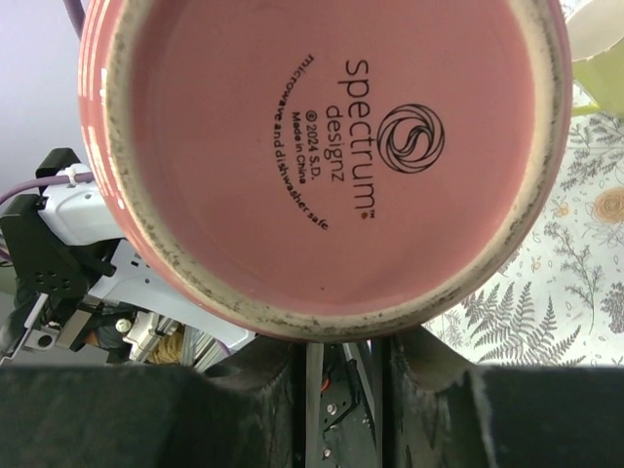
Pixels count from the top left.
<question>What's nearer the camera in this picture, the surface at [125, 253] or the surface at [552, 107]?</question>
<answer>The surface at [552, 107]</answer>
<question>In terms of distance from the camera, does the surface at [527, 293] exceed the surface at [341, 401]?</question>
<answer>No</answer>
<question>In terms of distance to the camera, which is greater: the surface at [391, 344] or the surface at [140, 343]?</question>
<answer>The surface at [140, 343]</answer>
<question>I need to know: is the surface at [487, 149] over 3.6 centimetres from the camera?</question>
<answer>Yes</answer>
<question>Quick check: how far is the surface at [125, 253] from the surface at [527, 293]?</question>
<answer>42.8 centimetres</answer>
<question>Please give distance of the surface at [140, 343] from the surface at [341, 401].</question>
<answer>104.6 centimetres</answer>
